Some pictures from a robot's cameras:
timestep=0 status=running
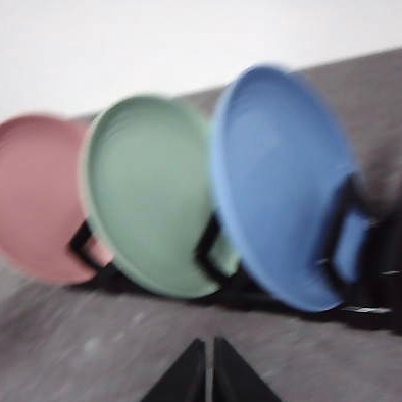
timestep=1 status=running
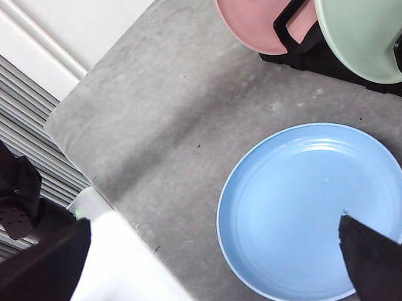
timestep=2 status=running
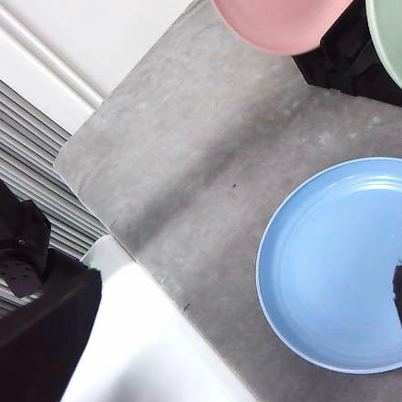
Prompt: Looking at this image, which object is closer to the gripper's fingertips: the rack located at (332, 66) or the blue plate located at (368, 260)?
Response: The blue plate.

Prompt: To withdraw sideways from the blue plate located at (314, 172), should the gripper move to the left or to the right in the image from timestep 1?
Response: Left.

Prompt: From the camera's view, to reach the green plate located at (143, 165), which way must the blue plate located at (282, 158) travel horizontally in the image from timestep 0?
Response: Left.

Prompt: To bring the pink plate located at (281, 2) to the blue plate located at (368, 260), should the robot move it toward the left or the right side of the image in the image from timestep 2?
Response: Right.

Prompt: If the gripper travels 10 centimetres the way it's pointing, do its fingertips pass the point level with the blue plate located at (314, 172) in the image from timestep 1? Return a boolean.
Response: False

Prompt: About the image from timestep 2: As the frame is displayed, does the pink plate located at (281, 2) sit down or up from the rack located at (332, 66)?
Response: Up.

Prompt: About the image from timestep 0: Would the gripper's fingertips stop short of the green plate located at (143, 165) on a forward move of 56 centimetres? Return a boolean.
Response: False

